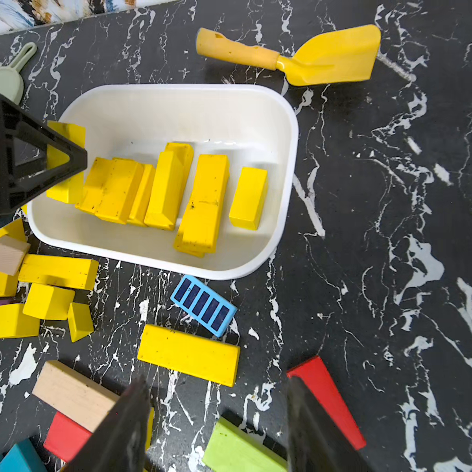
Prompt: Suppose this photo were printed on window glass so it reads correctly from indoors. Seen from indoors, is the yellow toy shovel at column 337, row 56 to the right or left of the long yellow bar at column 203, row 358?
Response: Right

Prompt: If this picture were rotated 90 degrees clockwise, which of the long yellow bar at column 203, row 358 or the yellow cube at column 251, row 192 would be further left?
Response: The long yellow bar

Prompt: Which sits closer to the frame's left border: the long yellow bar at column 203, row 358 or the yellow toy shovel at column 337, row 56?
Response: The long yellow bar

